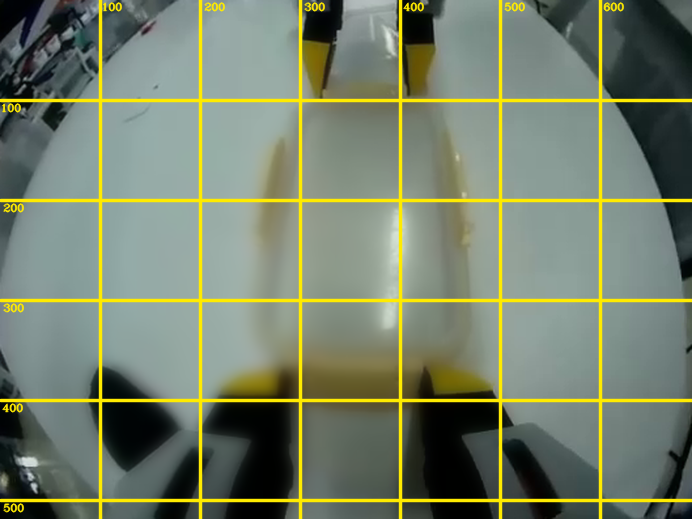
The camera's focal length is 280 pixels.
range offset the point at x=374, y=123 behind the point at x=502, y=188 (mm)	25
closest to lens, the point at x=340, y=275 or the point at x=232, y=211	point at x=340, y=275
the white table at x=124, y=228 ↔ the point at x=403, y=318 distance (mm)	231
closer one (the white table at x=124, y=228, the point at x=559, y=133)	point at x=559, y=133
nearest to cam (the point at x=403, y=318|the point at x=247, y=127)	point at x=403, y=318
